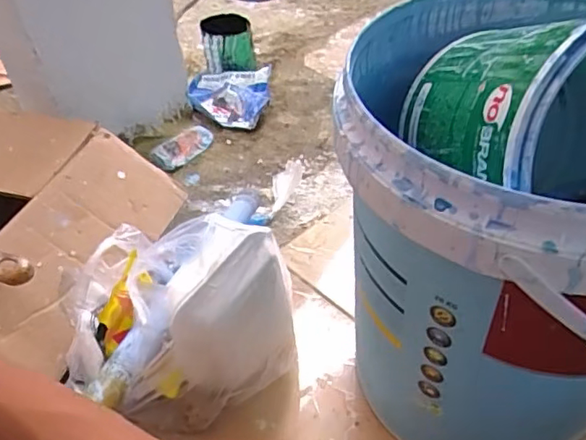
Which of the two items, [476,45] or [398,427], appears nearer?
[476,45]

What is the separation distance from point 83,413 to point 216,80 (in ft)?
2.830

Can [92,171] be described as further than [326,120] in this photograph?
No

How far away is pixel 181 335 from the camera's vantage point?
0.520 metres

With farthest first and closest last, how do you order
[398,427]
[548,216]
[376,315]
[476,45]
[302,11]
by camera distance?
[302,11] → [398,427] → [376,315] → [476,45] → [548,216]

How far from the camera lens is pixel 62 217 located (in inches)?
25.98

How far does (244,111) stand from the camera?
1.039 m

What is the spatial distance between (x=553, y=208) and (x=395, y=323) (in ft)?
0.653

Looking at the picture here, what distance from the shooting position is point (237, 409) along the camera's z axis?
2.004 feet

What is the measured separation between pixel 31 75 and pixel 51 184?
26.1cm

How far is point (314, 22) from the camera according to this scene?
1.299m

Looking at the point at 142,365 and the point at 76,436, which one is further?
the point at 142,365

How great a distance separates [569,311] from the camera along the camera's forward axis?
32.2 cm

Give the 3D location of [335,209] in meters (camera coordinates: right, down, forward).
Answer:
(0.063, -0.016, 0.843)

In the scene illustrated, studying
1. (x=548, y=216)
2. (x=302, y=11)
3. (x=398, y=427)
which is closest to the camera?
(x=548, y=216)

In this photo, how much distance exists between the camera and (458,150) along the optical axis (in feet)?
1.281

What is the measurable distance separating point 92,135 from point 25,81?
0.705 feet

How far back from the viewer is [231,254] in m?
0.520

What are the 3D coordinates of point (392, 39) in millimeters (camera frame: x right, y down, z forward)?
(86, -156, 488)

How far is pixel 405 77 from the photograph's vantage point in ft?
1.659

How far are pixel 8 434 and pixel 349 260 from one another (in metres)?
0.515

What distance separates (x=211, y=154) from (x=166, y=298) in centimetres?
50.2

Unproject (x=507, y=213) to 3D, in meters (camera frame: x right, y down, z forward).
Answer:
(0.116, -0.003, 0.306)
